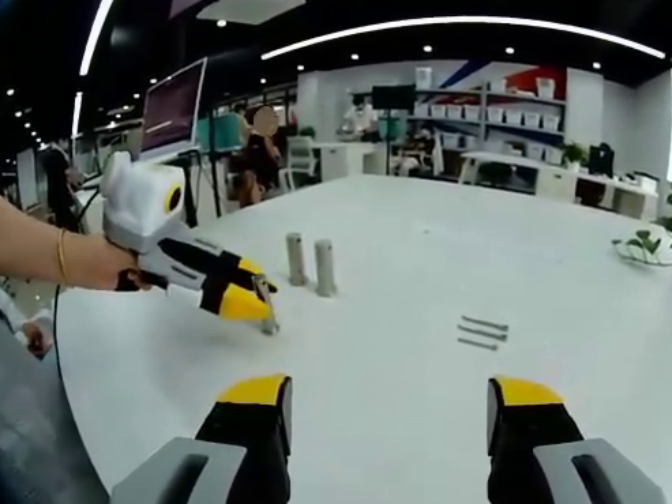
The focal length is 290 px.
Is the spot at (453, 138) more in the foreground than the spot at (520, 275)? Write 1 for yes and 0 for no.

0

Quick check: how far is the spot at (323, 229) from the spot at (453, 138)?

5.200 meters.

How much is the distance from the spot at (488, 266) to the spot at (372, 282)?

0.182 meters.

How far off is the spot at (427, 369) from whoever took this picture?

0.224 meters.

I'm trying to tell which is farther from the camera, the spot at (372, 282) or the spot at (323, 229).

The spot at (323, 229).

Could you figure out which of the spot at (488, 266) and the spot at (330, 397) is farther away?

The spot at (488, 266).

